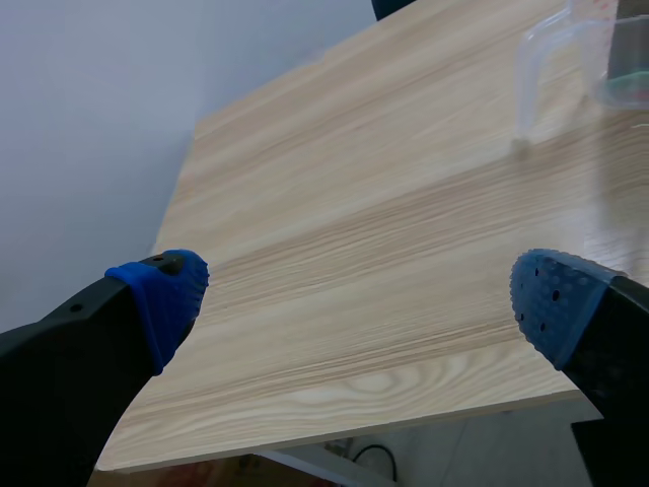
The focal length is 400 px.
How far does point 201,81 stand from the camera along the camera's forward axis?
2.381ft

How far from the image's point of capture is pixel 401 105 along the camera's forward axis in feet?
1.479

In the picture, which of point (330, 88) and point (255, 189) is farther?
point (330, 88)

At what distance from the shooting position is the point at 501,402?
233mm

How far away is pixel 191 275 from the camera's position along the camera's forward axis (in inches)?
4.11

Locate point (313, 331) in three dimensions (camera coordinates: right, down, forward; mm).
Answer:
(-11, 66, 331)

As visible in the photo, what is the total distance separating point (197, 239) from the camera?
499 millimetres

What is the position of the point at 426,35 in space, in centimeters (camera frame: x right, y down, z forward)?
(12.8, -28.0, 51.1)

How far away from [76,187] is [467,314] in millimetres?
610

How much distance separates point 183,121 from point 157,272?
0.704m

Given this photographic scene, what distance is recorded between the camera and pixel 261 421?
30.6cm

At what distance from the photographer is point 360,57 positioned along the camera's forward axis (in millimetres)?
562

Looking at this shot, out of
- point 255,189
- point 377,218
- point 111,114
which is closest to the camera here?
point 377,218

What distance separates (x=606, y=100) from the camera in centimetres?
30.8

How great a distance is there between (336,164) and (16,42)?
0.474m

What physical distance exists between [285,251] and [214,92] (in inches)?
19.13
